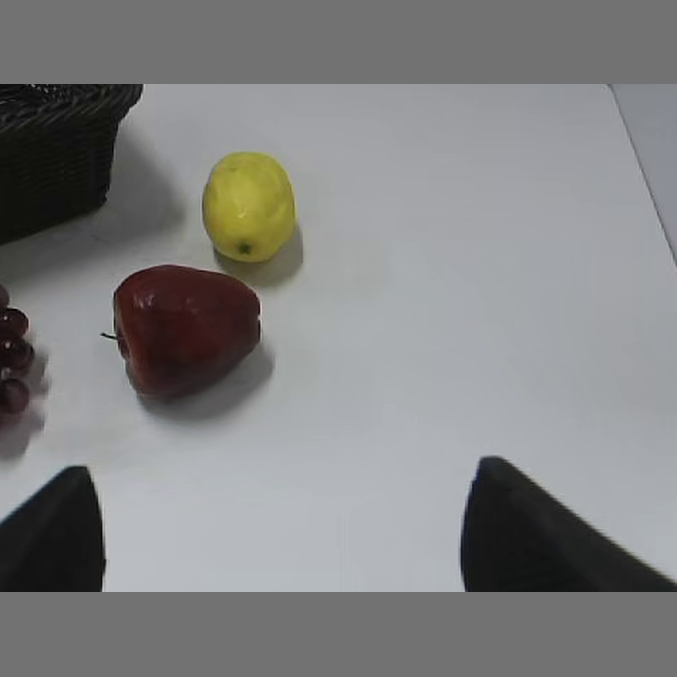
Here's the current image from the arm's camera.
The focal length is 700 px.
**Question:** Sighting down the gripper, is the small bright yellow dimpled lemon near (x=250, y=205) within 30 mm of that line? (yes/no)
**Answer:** yes

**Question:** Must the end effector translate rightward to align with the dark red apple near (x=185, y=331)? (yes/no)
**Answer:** no

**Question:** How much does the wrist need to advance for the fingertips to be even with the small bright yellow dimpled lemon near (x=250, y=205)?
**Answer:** 332 mm

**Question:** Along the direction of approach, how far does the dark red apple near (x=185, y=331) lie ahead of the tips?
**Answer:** 239 mm

